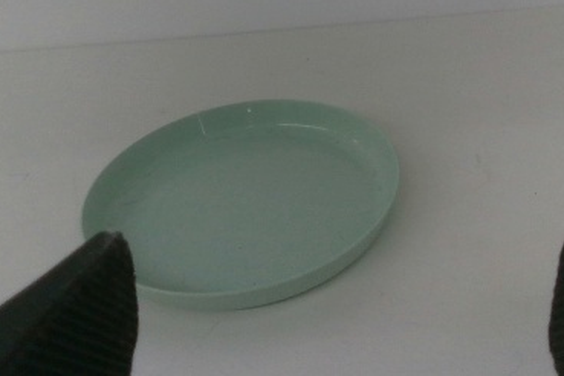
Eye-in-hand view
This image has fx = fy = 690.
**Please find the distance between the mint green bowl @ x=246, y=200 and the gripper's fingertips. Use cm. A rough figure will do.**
29 cm

